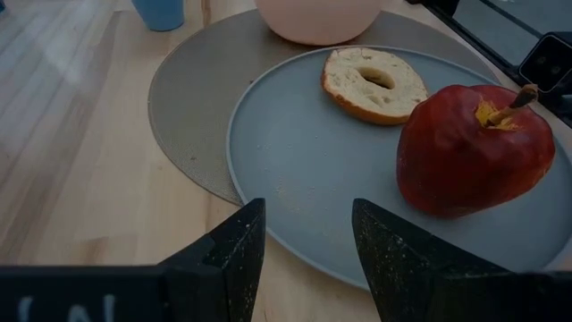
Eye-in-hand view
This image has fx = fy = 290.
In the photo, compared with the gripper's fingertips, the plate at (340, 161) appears higher.
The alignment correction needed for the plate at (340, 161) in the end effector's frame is 0.032 m to the right and 0.024 m down.
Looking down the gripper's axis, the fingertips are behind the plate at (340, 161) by 0.127 m.
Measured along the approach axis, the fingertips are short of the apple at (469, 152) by 0.043 m.
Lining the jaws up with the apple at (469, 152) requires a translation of 0.082 m to the right and 0.011 m up.
